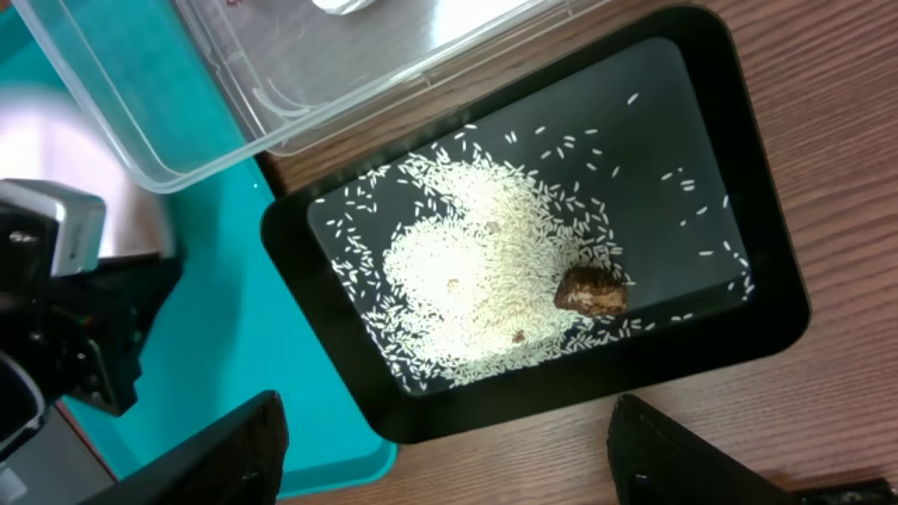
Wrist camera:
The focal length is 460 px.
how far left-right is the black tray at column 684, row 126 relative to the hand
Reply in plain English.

Roughly 12.9cm right for the black tray.

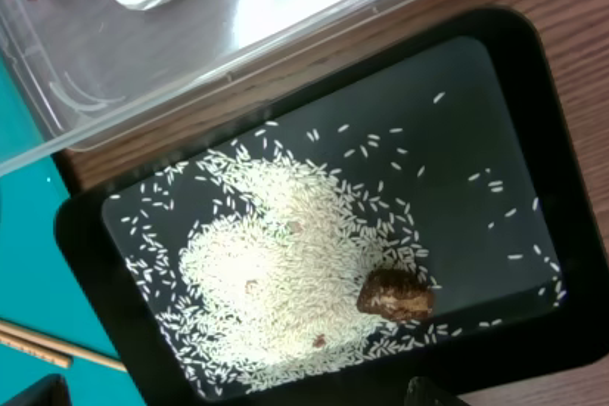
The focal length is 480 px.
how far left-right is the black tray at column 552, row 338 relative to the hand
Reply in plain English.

Roughly 17.7cm right for the black tray at column 552, row 338.

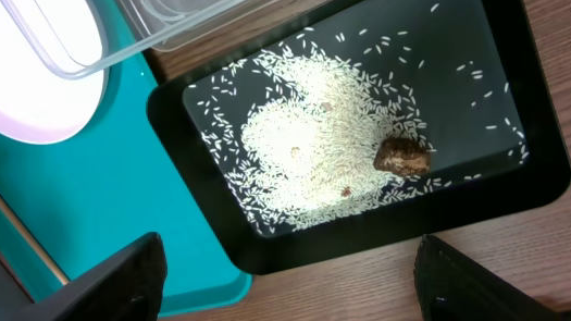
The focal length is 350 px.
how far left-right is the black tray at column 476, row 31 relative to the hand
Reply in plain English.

Roughly 13.2cm right for the black tray at column 476, row 31.

